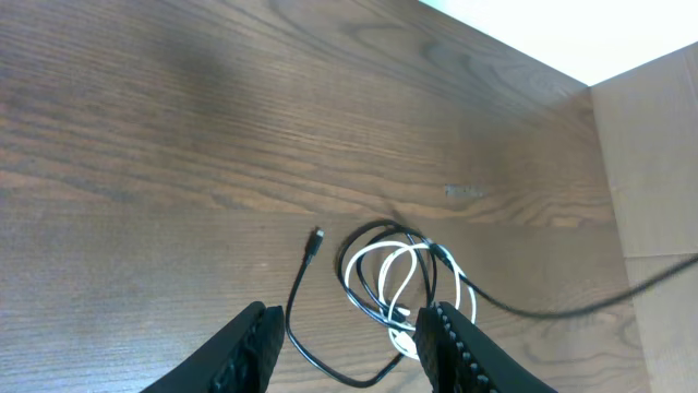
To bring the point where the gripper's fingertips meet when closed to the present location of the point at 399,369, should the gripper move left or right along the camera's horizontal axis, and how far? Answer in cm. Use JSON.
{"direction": "right", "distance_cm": 5.5}

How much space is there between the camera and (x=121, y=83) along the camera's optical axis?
0.999ft

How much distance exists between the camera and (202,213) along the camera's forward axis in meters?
0.319

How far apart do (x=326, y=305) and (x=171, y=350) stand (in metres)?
0.146

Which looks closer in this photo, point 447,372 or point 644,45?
point 447,372

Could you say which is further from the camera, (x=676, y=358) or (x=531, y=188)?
(x=676, y=358)

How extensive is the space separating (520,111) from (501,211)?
216 millimetres

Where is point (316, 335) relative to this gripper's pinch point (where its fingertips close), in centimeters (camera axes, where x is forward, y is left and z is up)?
(25.9, 3.4, -10.5)

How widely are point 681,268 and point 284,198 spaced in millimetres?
789

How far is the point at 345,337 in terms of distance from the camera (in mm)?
370

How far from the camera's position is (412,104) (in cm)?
49.7

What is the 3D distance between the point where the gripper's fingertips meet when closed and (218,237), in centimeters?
25.7

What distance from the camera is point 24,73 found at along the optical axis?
0.270 meters

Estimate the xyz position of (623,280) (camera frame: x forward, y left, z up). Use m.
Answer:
(0.737, -0.571, -0.174)

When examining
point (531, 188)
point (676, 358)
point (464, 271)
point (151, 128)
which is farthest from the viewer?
point (676, 358)

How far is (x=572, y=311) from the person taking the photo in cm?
60.7

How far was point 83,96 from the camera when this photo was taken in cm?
28.7

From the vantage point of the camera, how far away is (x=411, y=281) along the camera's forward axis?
432mm

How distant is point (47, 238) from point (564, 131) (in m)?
0.830

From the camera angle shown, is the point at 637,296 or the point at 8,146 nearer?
the point at 8,146

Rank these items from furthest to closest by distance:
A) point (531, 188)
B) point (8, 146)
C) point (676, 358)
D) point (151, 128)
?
1. point (676, 358)
2. point (531, 188)
3. point (151, 128)
4. point (8, 146)

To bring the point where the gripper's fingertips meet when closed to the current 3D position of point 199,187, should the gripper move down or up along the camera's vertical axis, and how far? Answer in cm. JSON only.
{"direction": "up", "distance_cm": 4.3}

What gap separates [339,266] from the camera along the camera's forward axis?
0.383 m

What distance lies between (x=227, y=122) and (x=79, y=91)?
0.119m

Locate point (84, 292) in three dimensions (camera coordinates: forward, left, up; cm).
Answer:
(26.3, 20.0, -7.1)

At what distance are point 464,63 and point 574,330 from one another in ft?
1.602

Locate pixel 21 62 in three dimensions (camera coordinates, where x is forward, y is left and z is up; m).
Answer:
(0.270, 0.254, 0.103)
